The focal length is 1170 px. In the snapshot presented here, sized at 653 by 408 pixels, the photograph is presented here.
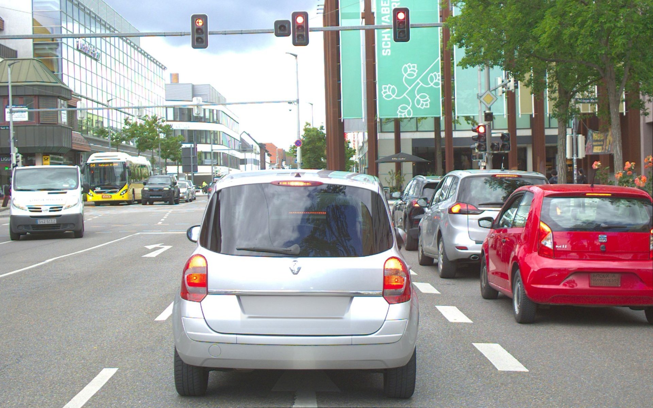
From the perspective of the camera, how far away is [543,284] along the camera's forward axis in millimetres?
11761

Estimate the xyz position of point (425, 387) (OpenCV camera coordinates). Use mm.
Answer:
(738, 1362, 8493)

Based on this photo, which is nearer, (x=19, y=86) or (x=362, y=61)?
(x=362, y=61)

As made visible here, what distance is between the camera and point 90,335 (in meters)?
11.0

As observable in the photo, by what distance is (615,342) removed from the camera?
11.0 meters

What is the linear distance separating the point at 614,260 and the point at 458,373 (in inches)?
131

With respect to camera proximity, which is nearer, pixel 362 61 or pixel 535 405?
pixel 535 405

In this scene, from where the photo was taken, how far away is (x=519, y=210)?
13.9 meters

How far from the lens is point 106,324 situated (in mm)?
11907

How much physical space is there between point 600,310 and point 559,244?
79 cm

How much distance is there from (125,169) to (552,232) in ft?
208

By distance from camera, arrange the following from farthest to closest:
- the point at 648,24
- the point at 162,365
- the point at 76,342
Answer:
the point at 648,24
the point at 76,342
the point at 162,365

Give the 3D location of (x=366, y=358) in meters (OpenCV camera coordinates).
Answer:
(0.27, 1.01, 7.48)

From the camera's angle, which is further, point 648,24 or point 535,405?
point 648,24

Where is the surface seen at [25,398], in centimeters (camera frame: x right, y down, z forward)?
(-207, 137, 806)

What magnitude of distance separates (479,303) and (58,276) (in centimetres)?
690

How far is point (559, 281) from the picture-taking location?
1175cm

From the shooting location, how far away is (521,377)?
8954 millimetres

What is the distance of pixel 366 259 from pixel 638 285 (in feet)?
16.7

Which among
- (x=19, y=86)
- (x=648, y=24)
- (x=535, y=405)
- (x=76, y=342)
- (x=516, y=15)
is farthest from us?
(x=19, y=86)

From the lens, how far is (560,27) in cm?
2247

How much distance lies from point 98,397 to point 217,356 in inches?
40.0

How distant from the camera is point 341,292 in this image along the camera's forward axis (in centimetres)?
749
